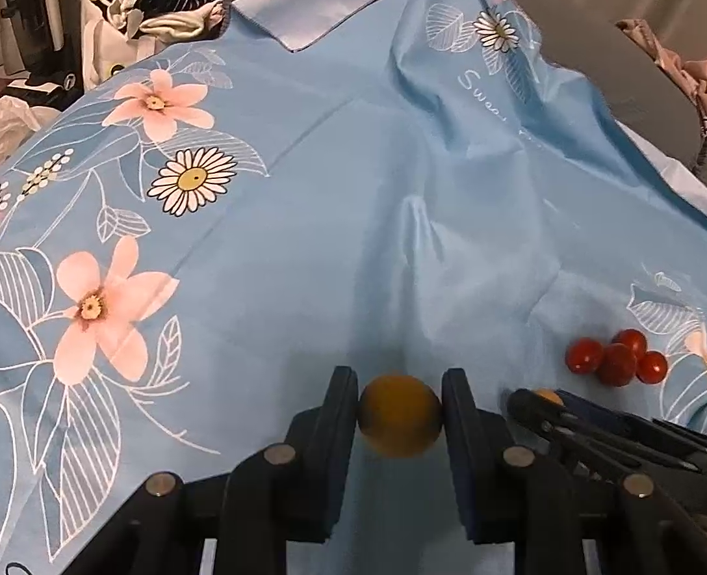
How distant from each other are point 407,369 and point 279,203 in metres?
0.140

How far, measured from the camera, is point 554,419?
15.4 cm

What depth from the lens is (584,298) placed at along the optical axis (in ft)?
0.858

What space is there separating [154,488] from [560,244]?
33.2cm

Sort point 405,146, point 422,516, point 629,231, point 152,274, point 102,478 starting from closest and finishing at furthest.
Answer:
point 102,478 → point 422,516 → point 152,274 → point 405,146 → point 629,231

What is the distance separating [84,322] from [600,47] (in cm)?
64.1

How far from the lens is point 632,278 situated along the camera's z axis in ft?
1.027

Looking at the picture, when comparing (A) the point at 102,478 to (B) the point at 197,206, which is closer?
(A) the point at 102,478

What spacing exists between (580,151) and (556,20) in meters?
0.190

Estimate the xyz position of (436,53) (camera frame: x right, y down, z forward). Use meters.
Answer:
(0.091, -0.279, 0.408)

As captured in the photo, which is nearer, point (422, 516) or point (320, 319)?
point (422, 516)

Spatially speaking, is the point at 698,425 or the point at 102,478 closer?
the point at 102,478

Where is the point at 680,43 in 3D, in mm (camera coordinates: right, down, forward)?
(823, -645, 621)

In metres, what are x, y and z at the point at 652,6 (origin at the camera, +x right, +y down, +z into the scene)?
(0.686, -0.679, 0.565)

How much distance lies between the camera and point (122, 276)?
0.662ft

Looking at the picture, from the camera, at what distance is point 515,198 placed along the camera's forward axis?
289mm

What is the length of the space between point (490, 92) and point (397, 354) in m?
0.396

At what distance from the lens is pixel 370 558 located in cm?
15.1

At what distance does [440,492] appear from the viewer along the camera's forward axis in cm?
17.8

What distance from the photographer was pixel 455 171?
13.20 inches

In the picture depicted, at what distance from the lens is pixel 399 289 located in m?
0.233

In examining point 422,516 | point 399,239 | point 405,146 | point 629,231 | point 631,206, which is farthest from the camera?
point 631,206

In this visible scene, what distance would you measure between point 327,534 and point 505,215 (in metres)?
0.266
